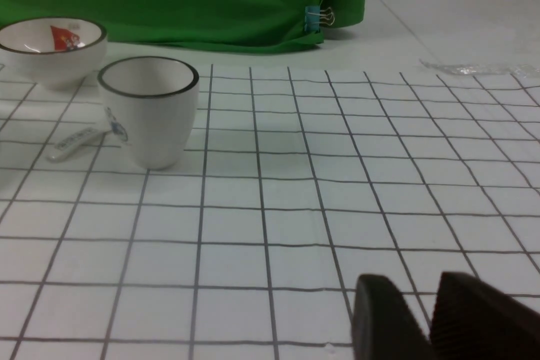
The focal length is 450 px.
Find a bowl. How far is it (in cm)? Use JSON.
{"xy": [30, 43], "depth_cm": 51.0}
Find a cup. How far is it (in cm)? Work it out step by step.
Position in the image: (147, 84)
Opposite edges: (148, 56), (148, 168)
Span in pixels = 168 - 56 = 112 px
Actual span ~ 9.7 cm
Distance = focal length * actual span / span in pixels = 450 * 9.7 / 112 = 39.0 cm
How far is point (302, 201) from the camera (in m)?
0.377
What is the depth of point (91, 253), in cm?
31.5
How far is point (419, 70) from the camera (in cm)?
62.0
